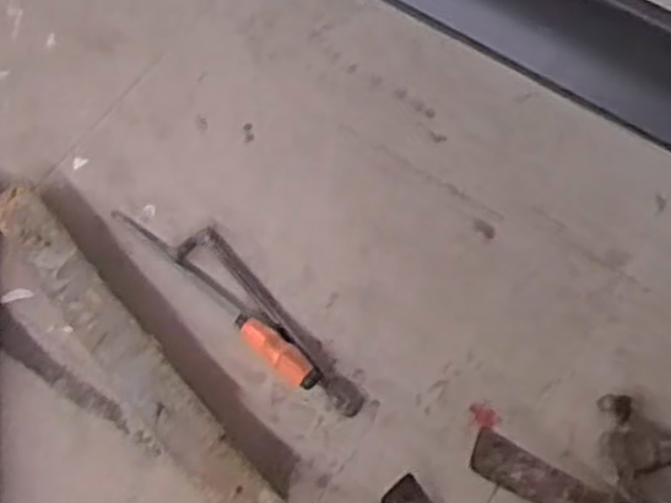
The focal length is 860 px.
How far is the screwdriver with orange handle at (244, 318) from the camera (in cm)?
91.3
